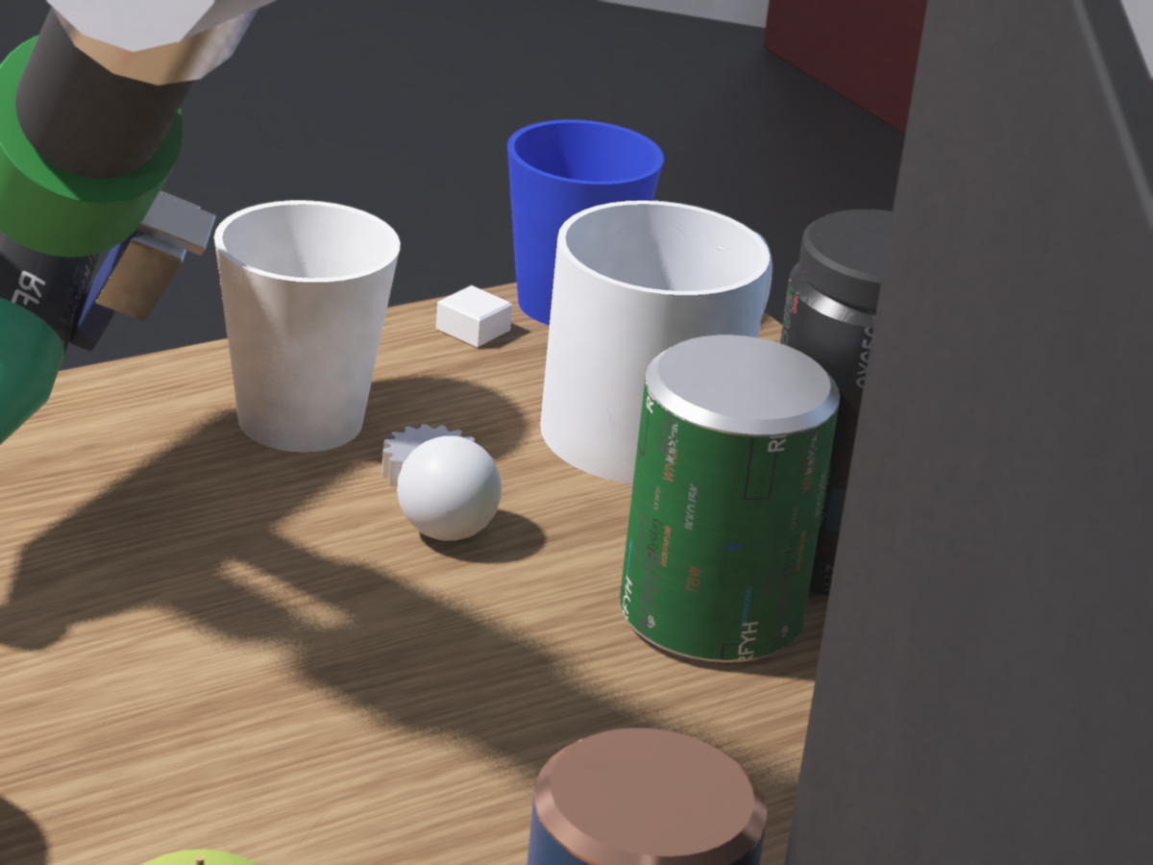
- Determine whether the mug @ (x=637, y=320) is positioned at a distance of less than 200cm from the camera. Answer yes or no.
- yes
- At what distance from the camera does the ball @ (x=449, y=488) appear? (in cm) A rough figure will do.
- 102cm
- Next, the distance between the cup @ (x=303, y=322) and the ball @ (x=449, y=488). (in cm) A rough figure will do.
- 10cm
